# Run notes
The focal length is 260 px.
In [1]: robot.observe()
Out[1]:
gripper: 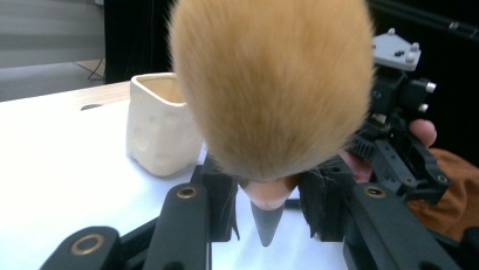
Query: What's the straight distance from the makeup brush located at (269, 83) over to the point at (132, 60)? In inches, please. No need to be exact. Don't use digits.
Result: fifty-three inches
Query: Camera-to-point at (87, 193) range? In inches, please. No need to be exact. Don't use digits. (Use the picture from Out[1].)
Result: eleven inches
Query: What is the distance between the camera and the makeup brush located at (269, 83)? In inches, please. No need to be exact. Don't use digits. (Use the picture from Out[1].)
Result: two inches
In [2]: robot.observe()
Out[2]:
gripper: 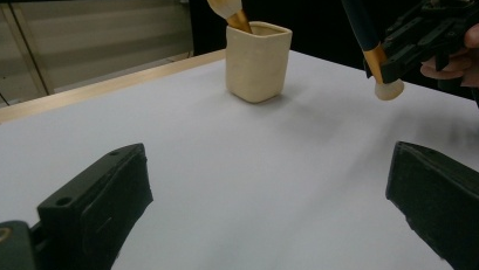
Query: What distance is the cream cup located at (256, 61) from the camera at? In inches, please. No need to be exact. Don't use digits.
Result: fifteen inches
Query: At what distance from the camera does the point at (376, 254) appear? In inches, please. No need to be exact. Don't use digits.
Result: eight inches
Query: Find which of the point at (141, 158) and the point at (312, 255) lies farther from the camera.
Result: the point at (312, 255)
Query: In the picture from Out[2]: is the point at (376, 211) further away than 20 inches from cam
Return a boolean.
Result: false
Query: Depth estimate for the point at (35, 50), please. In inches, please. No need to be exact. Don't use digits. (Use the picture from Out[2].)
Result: forty-seven inches
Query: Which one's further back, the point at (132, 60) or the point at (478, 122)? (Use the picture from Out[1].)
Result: the point at (132, 60)
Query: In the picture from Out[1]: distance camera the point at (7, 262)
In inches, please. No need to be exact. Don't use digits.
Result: eight inches
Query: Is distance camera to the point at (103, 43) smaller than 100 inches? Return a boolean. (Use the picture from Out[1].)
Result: true
